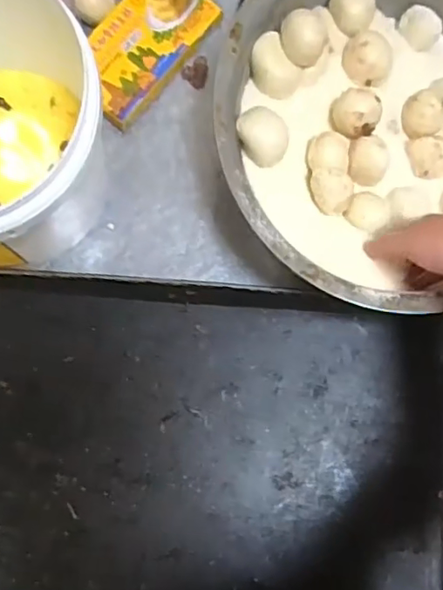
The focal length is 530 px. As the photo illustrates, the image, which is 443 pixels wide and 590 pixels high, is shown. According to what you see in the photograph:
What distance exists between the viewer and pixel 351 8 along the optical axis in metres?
0.584

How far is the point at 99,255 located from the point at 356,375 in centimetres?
30.5

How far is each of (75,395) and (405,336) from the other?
1.173 ft

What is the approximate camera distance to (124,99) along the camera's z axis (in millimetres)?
613

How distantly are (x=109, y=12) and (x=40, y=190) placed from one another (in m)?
0.269

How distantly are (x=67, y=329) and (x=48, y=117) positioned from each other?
21.9cm

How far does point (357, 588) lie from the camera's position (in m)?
0.505

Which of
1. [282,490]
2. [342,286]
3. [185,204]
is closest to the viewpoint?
[342,286]

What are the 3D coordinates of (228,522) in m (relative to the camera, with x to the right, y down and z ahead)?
(0.007, 0.239, 0.524)

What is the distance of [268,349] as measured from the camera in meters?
0.567

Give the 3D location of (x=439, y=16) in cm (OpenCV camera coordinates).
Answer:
(23.3, -28.7, 61.7)

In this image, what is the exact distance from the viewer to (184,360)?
56.7 cm

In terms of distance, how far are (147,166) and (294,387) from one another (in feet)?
0.942

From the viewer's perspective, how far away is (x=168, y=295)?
22.26 inches

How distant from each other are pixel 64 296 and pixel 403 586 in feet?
1.544

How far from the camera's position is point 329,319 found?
1.898ft

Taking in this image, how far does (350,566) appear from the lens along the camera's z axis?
1.673 ft

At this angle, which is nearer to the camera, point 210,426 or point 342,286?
point 342,286

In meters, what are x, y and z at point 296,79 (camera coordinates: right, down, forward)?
(0.077, -0.204, 0.571)

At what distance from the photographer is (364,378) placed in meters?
0.563

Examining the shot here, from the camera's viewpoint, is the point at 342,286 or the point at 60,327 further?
the point at 60,327

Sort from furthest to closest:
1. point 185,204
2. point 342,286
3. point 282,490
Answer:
point 185,204, point 282,490, point 342,286

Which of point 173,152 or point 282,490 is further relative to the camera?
point 173,152
